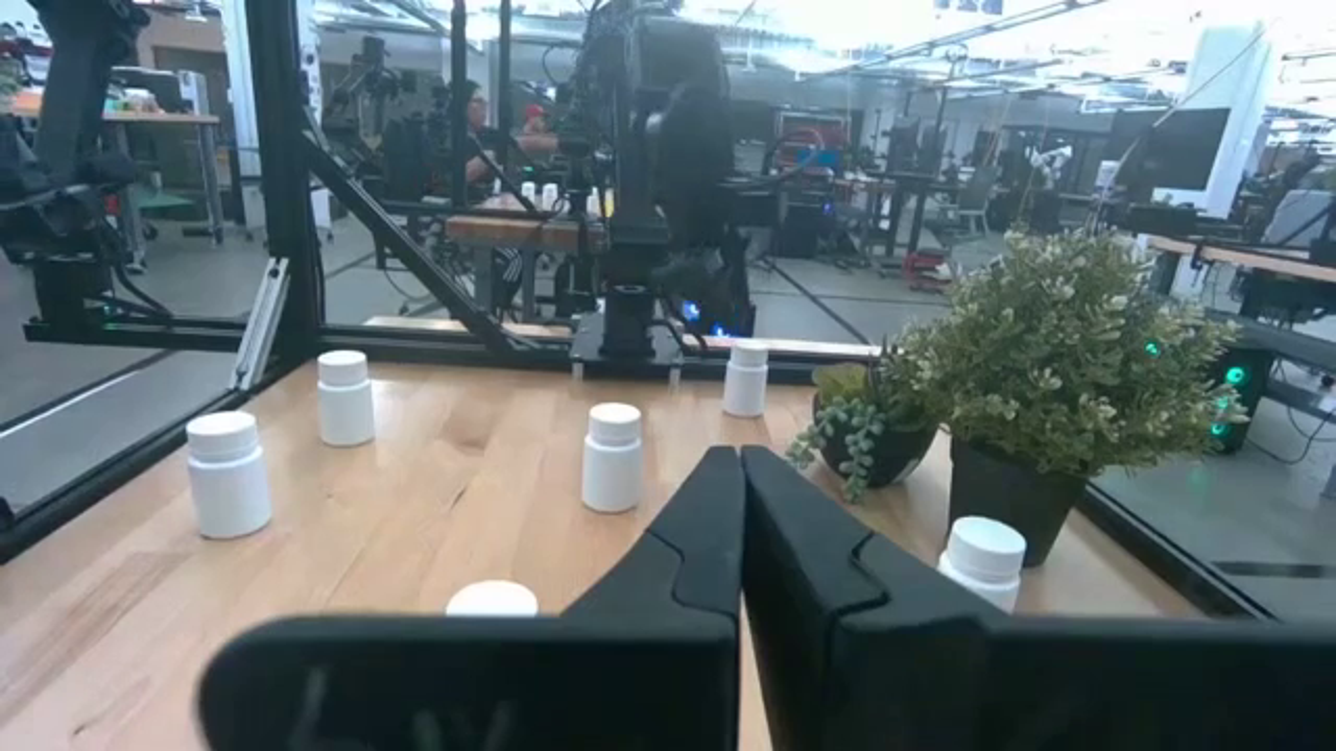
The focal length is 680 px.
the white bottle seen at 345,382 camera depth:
0.53 m
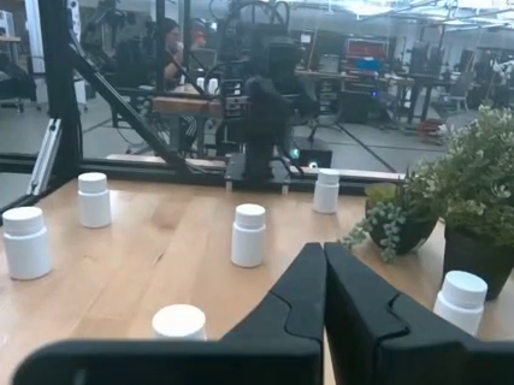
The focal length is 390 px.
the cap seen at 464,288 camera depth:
0.34 m
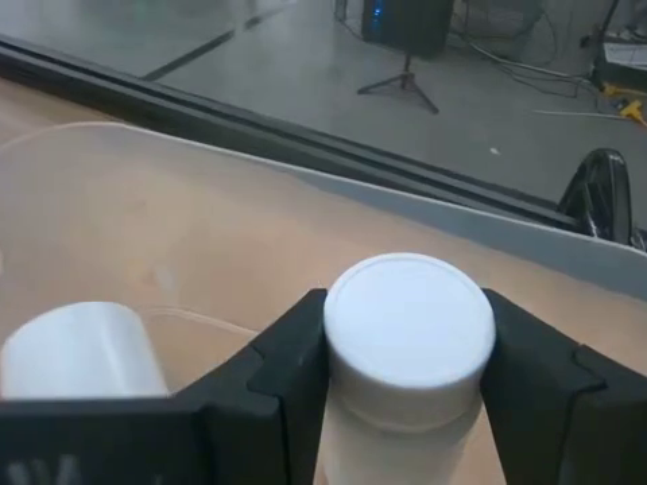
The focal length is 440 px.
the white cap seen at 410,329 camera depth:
0.09 m
